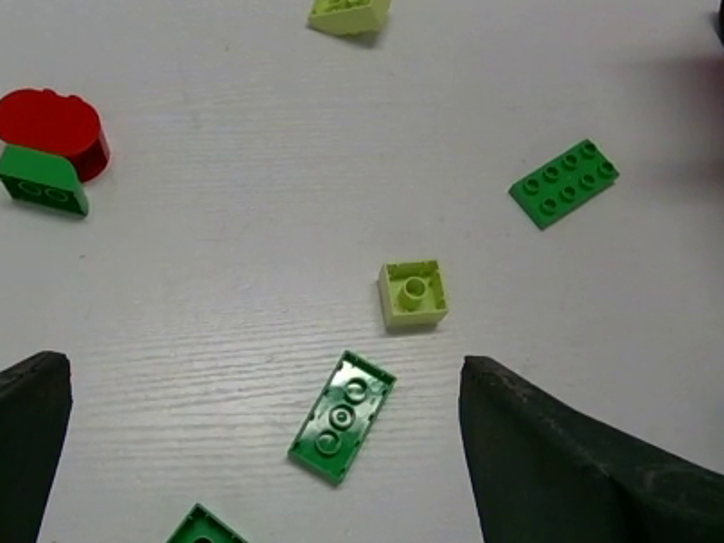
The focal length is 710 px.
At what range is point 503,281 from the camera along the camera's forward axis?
428 millimetres

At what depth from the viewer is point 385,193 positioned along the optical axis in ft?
1.438

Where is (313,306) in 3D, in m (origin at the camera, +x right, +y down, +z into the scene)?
(-0.028, 0.020, 0.403)

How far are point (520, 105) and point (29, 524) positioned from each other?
422 mm

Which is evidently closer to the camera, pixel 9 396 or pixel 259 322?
pixel 9 396

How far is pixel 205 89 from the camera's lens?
44.9 centimetres

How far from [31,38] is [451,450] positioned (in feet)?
1.207

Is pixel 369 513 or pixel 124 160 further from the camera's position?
pixel 124 160

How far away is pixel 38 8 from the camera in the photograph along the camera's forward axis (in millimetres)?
453

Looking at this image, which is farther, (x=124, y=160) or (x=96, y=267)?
(x=124, y=160)

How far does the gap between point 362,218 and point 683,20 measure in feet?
0.943

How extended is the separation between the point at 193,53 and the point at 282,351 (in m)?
0.211

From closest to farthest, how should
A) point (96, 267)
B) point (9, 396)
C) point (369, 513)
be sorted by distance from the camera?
point (9, 396), point (369, 513), point (96, 267)

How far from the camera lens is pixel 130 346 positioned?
37.8cm

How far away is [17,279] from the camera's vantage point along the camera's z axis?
38.2 cm

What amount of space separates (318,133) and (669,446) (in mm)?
272

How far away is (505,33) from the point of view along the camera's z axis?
50.1cm

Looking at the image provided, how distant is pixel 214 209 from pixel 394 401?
0.505 feet

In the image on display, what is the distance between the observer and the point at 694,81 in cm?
50.8

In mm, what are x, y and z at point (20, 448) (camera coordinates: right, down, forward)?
(-60, 31, 118)

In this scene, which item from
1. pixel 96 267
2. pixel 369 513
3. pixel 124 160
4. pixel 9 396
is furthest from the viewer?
pixel 124 160

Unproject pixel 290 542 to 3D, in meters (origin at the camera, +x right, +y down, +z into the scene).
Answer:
(-0.037, 0.138, 0.353)

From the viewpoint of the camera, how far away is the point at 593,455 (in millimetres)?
93
